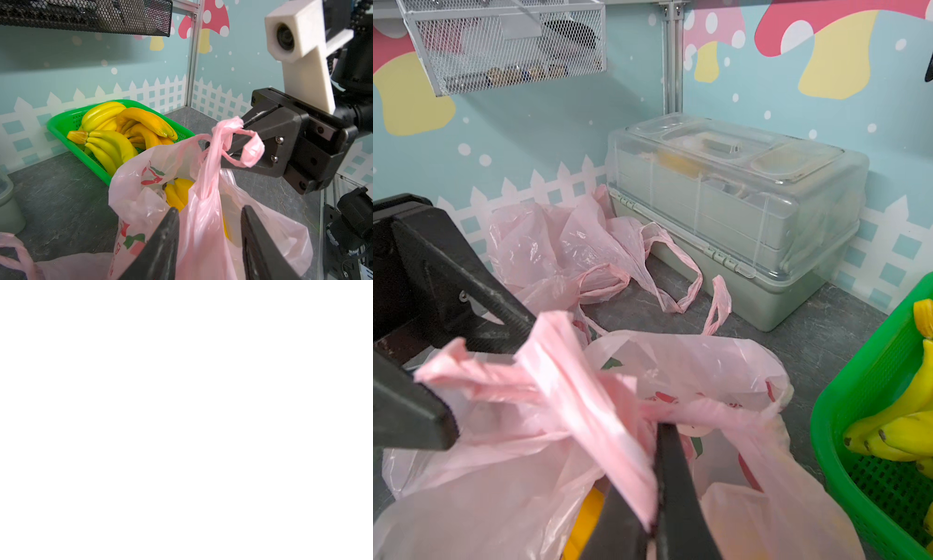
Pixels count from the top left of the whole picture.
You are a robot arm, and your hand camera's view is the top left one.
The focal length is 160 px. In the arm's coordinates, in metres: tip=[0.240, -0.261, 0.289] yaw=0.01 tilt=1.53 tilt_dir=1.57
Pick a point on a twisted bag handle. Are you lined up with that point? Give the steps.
Twisted bag handle: pixel (228, 136)
Spot straight below the gripper: (206, 240)
Gap right in the image ~ 0.010 m
Gap up in the image ~ 0.048 m
Image right, in the arm's axes = (cos(yaw), sin(yaw)) = (cos(0.01), sin(0.01)) = (1.000, 0.010)
Image up, in the arm's axes = (-sin(yaw), cos(yaw)) = (-0.010, 1.000)
Move = gap right * image right + gap up * image up = 0.010 * (1.000, 0.010) + 0.048 * (-0.010, 1.000) = (0.010, 0.048) m
Goal = tip + move = (0.240, -0.261) + (0.010, 0.048) = (0.250, -0.213) m
Length of the move = sqrt(0.010**2 + 0.048**2) = 0.049 m
Lined up (within 0.02 m)? 0.049 >= 0.02, so no
